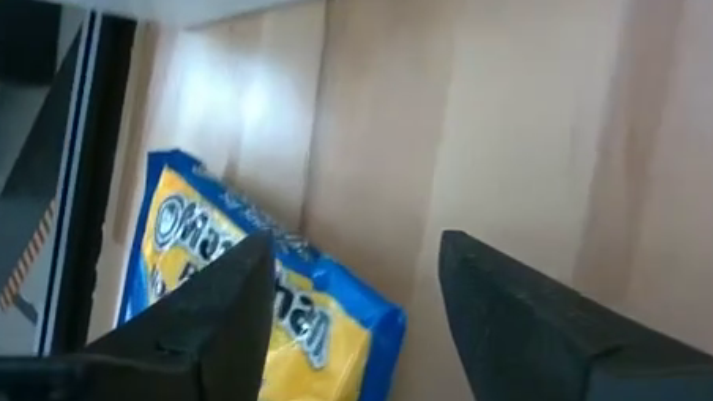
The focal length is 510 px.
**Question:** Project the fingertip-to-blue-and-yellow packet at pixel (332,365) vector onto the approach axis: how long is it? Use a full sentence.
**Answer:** Depth-wise, along the approach, the blue-and-yellow packet at pixel (332,365) lies in front of the fingers by 0.7 cm.

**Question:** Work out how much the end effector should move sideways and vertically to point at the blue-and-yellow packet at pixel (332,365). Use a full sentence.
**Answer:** The end effector points straight at the blue-and-yellow packet at pixel (332,365) after shifting 0.5 cm left and 3.7 cm down.

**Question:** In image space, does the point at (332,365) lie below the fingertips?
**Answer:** Yes.

